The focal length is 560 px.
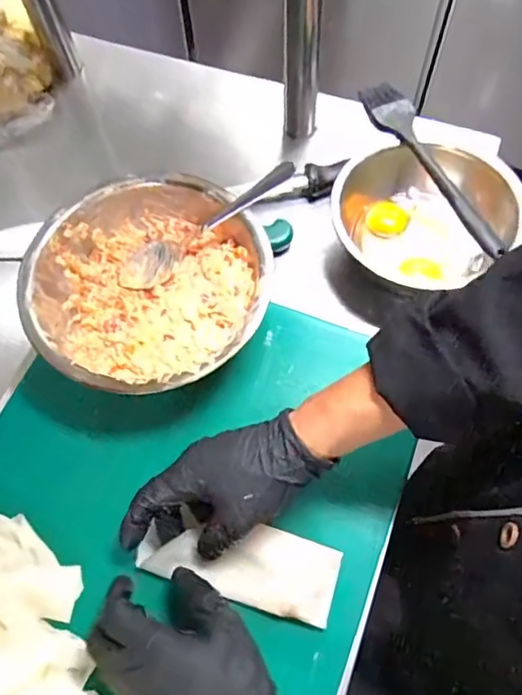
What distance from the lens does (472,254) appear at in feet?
1.855

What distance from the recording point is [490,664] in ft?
1.003

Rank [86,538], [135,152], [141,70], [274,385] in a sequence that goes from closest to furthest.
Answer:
[86,538] < [274,385] < [141,70] < [135,152]

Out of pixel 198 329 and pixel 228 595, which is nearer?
pixel 228 595

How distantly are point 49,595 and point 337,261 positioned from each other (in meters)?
0.395

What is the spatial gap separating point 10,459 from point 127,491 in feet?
0.337

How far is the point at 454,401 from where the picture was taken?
0.354 metres

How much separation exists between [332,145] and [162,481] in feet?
1.537

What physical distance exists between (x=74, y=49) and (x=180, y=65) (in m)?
0.133

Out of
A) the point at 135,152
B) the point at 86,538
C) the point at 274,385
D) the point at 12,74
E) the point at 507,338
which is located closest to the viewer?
the point at 507,338

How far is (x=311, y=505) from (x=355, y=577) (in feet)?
0.205

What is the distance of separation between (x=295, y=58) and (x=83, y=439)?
438mm

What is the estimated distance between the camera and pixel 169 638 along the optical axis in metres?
0.358

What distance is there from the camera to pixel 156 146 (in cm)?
79.9

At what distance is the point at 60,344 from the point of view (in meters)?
0.477

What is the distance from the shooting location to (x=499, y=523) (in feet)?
1.130

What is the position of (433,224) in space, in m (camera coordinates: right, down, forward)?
(0.181, -0.129, 0.586)

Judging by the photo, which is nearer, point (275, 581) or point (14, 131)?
point (275, 581)

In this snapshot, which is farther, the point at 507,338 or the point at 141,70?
the point at 141,70

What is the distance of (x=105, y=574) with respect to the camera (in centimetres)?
43.4

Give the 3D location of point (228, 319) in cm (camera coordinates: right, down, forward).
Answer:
(-2.8, -2.4, 48.4)

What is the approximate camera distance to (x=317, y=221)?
23.73 inches

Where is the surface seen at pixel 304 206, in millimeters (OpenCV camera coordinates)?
(48, -153, 606)
